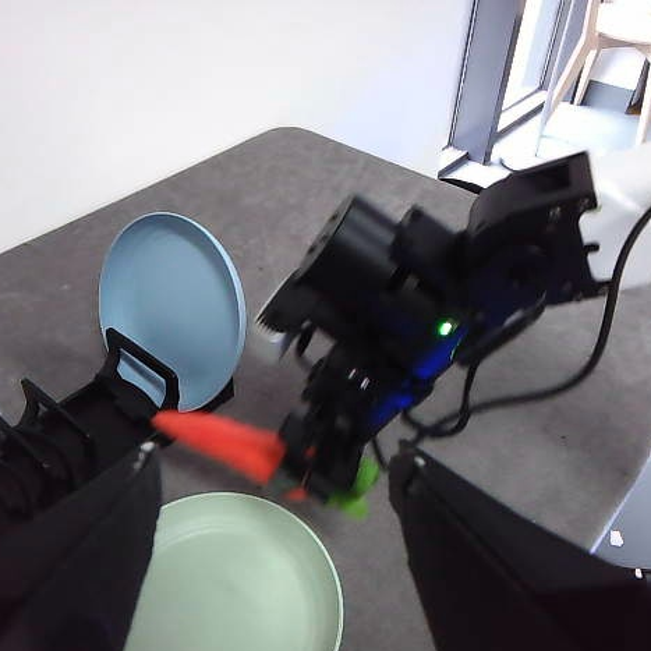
For a straight-on approach to the green plate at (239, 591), shift the end effector 3.2 cm to the left and 30.7 cm down.
Along the tool axis, the green plate sits beyond the tool tip by 29.9 cm.
